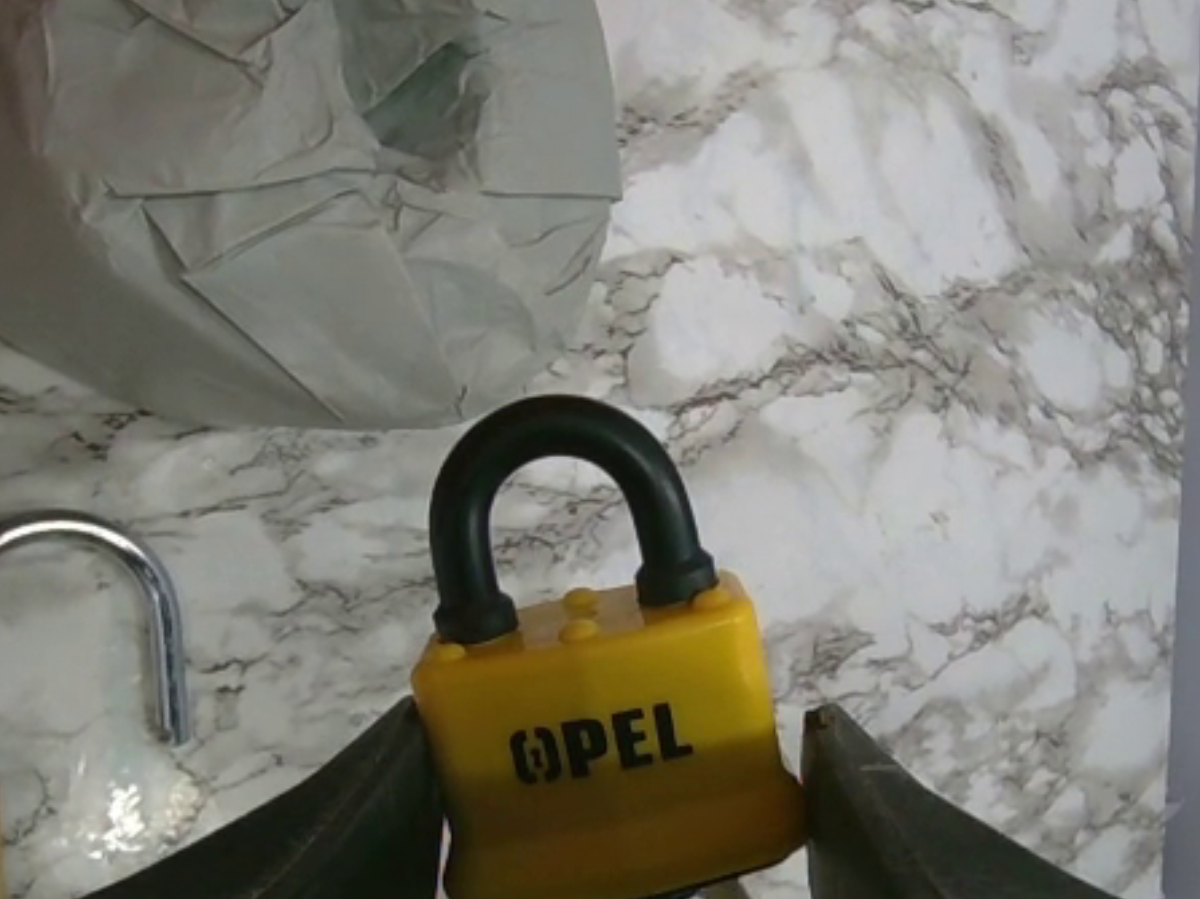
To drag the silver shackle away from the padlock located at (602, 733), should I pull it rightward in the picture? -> no
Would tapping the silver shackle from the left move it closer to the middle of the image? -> yes
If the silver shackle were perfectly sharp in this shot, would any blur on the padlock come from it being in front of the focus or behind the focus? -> in front of the focus
